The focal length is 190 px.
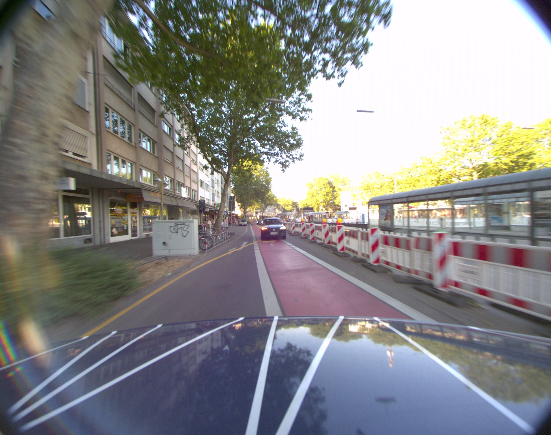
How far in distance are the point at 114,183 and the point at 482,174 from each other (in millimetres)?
48378

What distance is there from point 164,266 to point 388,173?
64.2 meters

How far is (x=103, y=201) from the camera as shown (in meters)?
11.3

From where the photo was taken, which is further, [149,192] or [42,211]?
[149,192]

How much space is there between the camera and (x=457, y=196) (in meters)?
9.45

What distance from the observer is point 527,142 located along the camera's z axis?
1032 inches

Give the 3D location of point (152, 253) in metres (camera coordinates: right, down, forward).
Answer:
(-6.02, 1.65, 9.38)

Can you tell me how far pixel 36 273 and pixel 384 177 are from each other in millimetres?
67232

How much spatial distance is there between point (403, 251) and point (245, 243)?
1002cm

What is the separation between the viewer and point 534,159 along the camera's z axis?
26694mm

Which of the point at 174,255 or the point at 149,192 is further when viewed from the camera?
the point at 149,192

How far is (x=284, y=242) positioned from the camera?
1302 centimetres

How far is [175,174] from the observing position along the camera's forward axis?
21.1m

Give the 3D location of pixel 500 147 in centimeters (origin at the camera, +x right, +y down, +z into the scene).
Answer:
(3044, -977, 2624)

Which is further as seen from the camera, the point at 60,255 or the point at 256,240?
the point at 256,240

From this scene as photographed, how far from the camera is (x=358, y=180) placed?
6439 centimetres

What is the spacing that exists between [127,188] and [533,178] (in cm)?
1758

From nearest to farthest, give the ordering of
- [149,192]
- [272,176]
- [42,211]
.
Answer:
1. [42,211]
2. [149,192]
3. [272,176]

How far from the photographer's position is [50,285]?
2.62 metres

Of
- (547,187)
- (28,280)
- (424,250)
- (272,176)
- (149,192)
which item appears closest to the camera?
(28,280)

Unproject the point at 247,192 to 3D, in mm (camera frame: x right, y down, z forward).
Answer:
(-7606, -6886, 49928)

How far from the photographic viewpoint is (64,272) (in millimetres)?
2889

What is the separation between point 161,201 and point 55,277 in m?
11.8
